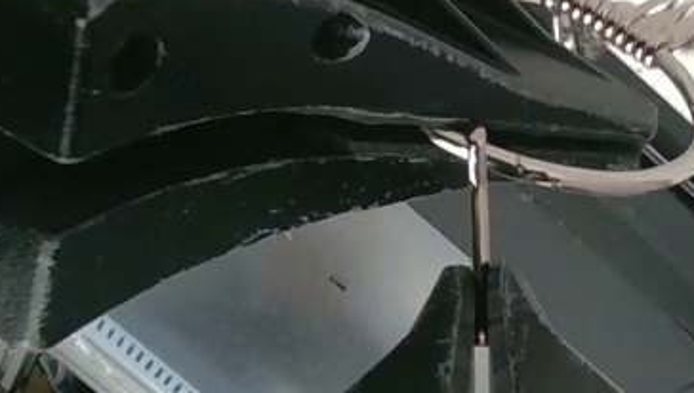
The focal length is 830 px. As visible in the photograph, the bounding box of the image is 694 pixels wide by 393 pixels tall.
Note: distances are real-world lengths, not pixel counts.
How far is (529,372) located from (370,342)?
0.503m

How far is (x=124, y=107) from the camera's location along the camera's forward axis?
4.03 inches

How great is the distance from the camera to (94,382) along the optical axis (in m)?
0.816

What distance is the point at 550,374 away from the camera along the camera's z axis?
0.088 metres

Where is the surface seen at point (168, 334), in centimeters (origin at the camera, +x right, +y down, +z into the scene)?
(-14.1, 11.2, 71.0)

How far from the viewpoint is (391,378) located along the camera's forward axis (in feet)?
0.297

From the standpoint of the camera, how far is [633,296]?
1.484 feet

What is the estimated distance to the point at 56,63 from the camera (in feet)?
0.310

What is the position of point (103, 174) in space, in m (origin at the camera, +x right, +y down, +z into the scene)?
(-0.032, -0.003, 0.117)

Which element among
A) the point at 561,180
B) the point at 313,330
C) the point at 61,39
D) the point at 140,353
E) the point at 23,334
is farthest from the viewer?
the point at 140,353

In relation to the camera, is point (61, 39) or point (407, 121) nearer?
point (61, 39)

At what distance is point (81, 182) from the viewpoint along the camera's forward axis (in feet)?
0.379

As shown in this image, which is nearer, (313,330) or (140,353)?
(313,330)

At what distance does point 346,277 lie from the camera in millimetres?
560

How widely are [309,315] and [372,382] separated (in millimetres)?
516

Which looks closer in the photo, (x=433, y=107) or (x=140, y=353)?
(x=433, y=107)

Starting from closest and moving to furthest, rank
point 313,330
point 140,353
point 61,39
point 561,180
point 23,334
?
point 61,39, point 23,334, point 561,180, point 313,330, point 140,353

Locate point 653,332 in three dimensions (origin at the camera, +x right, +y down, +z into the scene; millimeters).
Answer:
(178, 80, 460)

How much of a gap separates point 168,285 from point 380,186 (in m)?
0.545

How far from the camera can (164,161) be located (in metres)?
0.122

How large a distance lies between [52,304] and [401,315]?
0.449 m

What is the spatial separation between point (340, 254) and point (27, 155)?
0.441 meters

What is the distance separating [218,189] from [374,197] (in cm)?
3.1
